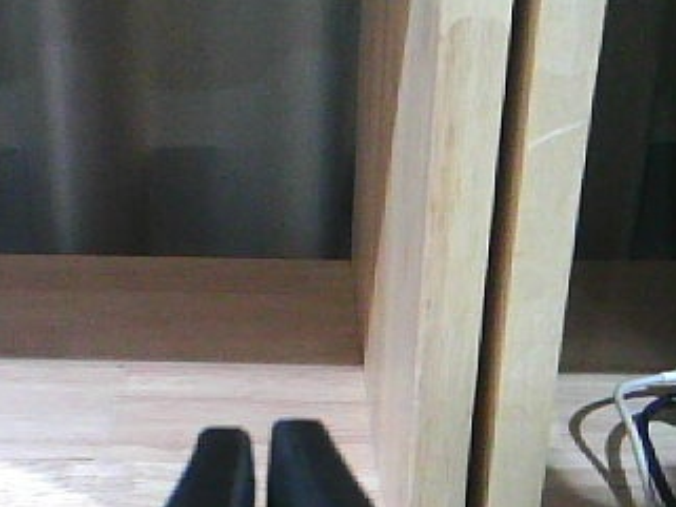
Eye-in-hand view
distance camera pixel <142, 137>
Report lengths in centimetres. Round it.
65 cm.
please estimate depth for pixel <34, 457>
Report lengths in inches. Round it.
16 in.
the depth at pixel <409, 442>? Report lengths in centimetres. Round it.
31 cm.
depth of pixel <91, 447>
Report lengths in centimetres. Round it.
42 cm.
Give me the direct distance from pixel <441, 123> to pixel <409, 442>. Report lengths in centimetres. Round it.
10 cm.
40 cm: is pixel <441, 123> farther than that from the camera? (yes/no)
No.
